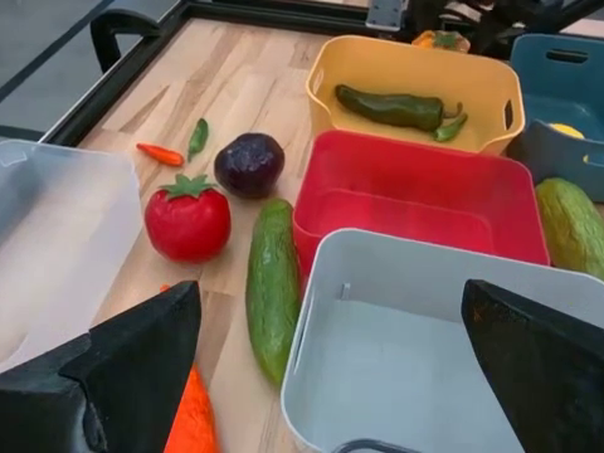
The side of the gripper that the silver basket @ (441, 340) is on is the right.
